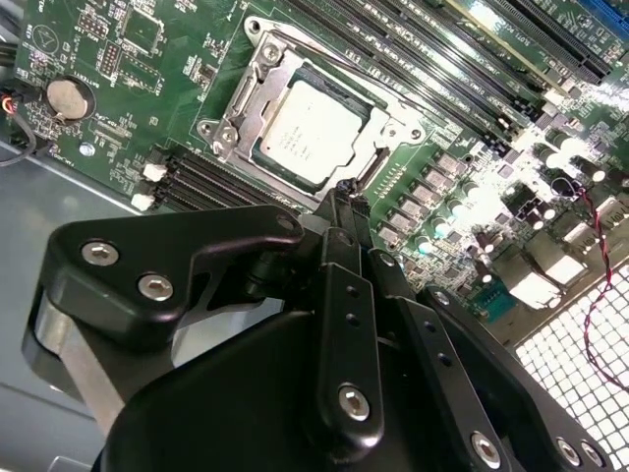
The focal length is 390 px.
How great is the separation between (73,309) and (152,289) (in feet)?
0.046

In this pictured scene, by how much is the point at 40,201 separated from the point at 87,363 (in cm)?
19.9

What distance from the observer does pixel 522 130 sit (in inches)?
7.10

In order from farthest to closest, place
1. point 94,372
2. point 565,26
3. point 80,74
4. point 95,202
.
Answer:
point 95,202, point 80,74, point 565,26, point 94,372

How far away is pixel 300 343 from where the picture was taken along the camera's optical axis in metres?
0.081

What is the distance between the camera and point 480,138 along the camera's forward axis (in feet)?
0.646

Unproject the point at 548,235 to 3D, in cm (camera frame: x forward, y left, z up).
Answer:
(21.8, -13.3, -0.1)

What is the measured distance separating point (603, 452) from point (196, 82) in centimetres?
20.4

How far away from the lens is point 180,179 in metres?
0.217

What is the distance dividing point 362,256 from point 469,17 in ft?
0.406

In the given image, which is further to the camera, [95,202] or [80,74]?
[95,202]

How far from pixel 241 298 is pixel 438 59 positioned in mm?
145

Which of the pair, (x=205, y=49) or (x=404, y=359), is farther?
(x=205, y=49)

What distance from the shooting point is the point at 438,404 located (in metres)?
0.072

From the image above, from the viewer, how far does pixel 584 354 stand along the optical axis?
0.187 meters

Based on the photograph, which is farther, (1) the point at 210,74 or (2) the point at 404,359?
(1) the point at 210,74

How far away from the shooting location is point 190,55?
18.7cm

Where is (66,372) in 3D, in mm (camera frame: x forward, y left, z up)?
(76, 49, -27)

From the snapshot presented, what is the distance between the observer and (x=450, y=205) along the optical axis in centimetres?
21.7

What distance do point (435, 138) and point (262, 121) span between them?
0.293ft

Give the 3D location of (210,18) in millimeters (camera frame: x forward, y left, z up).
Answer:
(178, 47, 100)

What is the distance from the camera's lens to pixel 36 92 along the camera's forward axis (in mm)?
198

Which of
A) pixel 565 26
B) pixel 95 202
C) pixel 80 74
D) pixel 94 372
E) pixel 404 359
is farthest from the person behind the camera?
pixel 95 202
